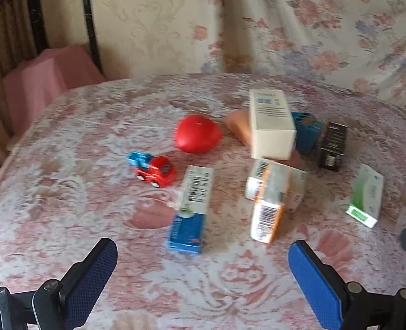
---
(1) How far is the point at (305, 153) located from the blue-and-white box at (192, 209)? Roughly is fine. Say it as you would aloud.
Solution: Two hundred twelve millimetres
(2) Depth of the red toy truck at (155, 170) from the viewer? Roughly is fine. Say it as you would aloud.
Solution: Two hundred sixty-four millimetres
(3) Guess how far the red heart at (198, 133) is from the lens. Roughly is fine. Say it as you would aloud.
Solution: Two hundred ninety-seven millimetres
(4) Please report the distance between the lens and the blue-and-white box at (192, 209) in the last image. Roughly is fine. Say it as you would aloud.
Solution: Two hundred twenty-eight millimetres
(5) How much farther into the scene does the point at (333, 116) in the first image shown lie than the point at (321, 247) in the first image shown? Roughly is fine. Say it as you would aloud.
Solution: Two hundred four millimetres
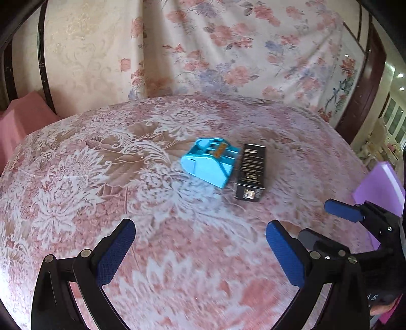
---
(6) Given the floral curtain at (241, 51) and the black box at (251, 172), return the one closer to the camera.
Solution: The black box
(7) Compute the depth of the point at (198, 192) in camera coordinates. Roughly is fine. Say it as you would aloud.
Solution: Two hundred twenty-five millimetres
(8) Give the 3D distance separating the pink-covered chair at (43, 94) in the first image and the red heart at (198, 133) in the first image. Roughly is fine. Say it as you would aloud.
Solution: Seven hundred sixteen millimetres
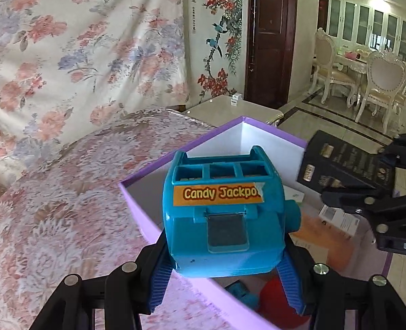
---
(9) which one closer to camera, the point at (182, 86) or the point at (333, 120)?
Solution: The point at (182, 86)
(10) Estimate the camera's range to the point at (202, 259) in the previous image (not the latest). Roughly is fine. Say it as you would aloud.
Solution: One hundred sixty-four millimetres
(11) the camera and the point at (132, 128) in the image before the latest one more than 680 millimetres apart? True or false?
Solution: False
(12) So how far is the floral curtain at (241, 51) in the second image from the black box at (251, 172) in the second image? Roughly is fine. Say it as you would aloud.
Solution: Six hundred twenty-eight millimetres
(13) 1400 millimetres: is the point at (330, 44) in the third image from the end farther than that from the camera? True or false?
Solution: False
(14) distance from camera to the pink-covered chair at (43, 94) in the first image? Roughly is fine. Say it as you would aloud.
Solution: Six hundred thirteen millimetres
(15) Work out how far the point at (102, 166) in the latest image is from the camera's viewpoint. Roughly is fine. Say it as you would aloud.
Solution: Four hundred fifty-seven millimetres
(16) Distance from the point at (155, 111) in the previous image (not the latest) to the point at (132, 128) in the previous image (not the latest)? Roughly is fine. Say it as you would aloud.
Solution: Eighty-eight millimetres
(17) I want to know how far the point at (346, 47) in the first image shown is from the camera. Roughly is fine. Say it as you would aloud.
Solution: Six hundred fifteen millimetres
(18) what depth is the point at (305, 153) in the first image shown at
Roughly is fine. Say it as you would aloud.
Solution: Three hundred eighteen millimetres
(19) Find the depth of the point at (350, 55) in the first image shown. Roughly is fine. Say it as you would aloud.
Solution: Six hundred thirty-one millimetres
